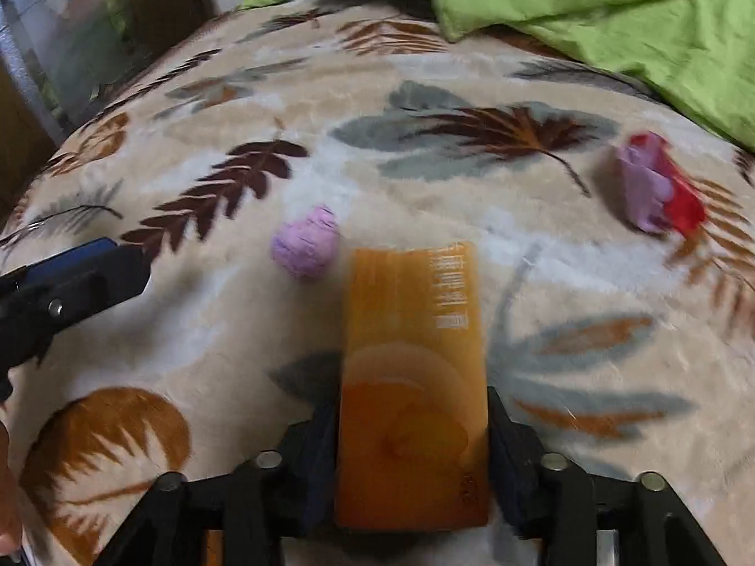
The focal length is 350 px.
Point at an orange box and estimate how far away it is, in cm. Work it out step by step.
Location: (412, 382)
Edges: (340, 393), (486, 385)
Span in pixels = √((486 − 340)² + (393 − 385)²) = 146 px
Physical span ≈ 4.4 cm
Distance = focal length × physical span ÷ span in pixels = 350 × 4.4 ÷ 146 = 10.5 cm
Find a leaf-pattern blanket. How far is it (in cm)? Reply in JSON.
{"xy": [612, 365], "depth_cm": 12.6}
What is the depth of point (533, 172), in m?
0.179
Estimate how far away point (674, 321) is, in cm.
13.2
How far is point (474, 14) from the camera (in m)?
0.246
